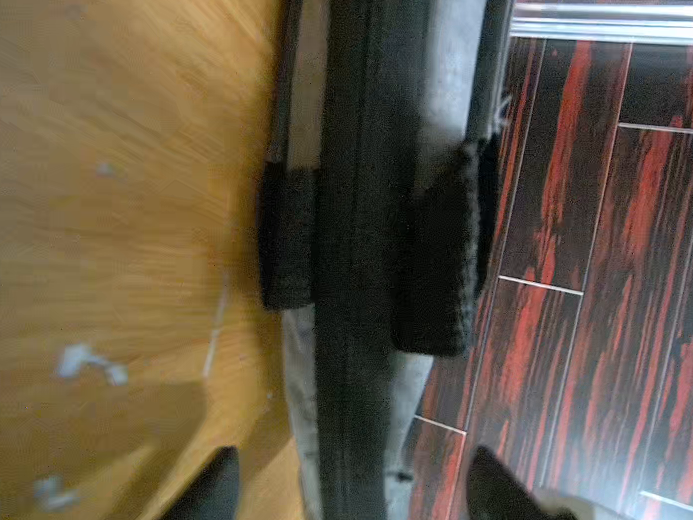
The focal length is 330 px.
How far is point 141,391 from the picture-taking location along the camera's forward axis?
73 millimetres

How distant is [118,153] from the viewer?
6.1 cm

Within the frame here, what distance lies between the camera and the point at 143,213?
0.07m

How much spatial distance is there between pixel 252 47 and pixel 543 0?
0.57 metres

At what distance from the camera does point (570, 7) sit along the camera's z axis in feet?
1.56

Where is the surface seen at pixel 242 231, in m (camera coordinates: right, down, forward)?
(-0.031, -0.008, 0.100)

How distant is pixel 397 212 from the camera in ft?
0.30

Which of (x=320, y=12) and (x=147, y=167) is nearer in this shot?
(x=147, y=167)

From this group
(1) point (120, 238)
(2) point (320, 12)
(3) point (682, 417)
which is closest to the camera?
(1) point (120, 238)

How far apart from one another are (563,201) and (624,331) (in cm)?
18.7

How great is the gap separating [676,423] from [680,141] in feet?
1.16

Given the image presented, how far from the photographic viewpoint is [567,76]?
507mm

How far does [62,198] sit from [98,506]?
0.197ft

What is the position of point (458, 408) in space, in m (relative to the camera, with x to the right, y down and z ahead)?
(0.173, 0.215, 0.512)

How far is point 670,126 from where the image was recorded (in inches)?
18.51

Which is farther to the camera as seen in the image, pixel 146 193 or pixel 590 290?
pixel 590 290

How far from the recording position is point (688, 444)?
441 mm

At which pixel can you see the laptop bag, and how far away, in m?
[353,127], 0.085 m
